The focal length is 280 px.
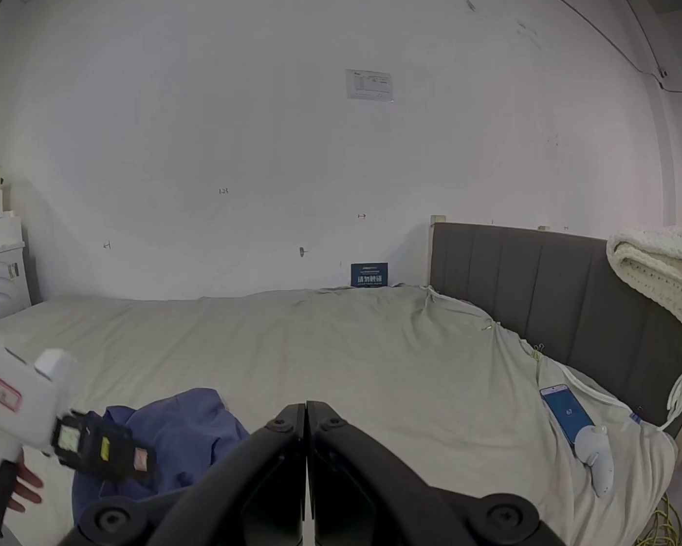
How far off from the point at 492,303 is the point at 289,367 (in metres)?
0.621

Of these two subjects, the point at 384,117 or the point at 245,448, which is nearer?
the point at 245,448

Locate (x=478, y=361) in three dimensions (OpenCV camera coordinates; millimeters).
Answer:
(314, 194, 561)

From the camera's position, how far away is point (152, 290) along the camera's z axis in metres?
1.111

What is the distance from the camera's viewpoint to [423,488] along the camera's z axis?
0.052 metres

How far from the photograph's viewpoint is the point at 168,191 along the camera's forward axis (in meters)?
1.050

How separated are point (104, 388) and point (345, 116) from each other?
130.8cm

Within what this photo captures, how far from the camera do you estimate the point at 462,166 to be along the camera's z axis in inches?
49.83

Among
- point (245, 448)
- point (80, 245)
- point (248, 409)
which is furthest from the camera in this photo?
point (80, 245)

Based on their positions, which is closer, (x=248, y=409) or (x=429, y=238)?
(x=248, y=409)

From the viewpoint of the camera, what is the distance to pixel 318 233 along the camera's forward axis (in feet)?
3.970

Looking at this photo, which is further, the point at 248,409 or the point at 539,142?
the point at 539,142

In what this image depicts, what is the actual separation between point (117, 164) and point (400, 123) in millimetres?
1370

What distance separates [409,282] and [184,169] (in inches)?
46.20

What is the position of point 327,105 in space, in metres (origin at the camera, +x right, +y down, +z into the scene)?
(-0.046, -0.754, 1.110)

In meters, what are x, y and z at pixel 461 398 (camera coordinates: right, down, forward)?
(0.227, 0.227, 0.449)

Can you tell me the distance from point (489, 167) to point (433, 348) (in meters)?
1.141

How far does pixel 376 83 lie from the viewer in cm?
112.2

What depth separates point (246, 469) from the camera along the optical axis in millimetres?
57

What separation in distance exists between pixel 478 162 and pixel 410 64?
61.0 centimetres

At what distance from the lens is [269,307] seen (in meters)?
0.966

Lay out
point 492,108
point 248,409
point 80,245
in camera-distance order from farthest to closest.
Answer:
point 492,108
point 80,245
point 248,409

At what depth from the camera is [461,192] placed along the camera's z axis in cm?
128.9
